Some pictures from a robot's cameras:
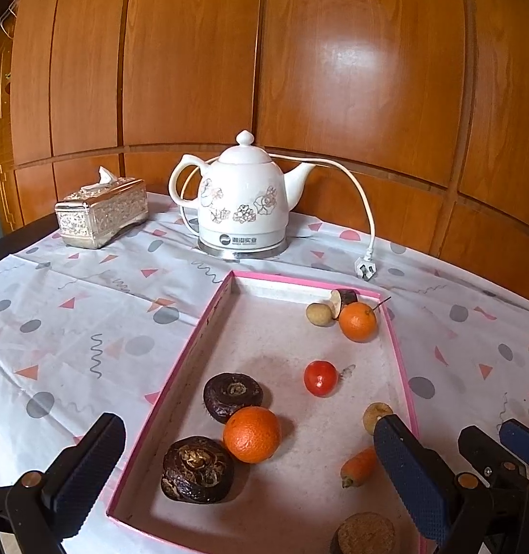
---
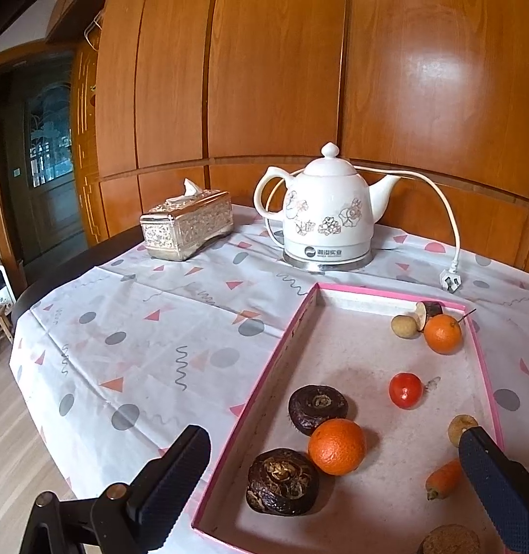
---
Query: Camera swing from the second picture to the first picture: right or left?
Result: right
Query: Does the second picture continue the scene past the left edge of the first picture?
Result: yes
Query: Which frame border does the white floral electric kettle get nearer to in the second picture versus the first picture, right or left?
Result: right
